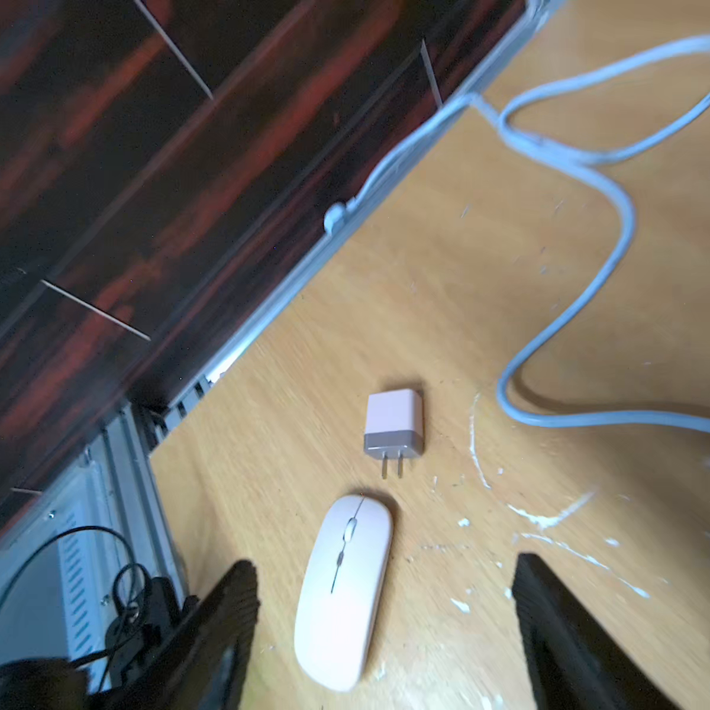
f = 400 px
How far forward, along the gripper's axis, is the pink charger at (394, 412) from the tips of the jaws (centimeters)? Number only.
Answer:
18.6
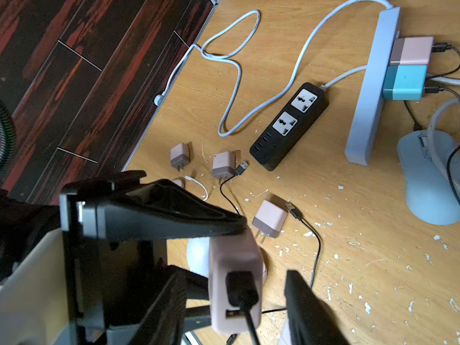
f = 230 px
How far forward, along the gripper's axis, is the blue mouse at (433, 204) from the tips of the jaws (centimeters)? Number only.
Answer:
15.5
